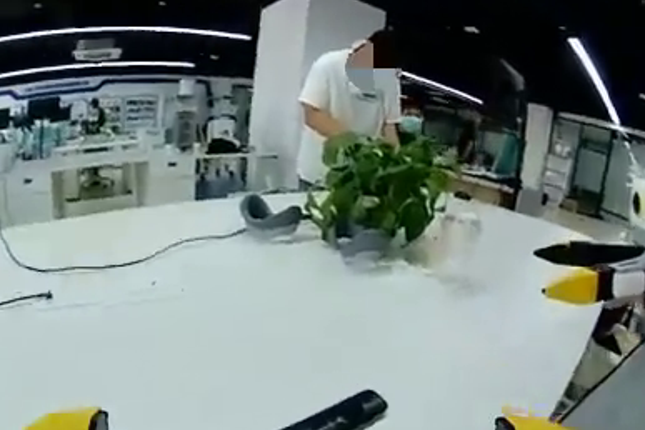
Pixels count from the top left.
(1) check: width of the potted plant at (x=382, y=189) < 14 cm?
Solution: Nope
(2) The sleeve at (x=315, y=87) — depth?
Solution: 146.4 cm
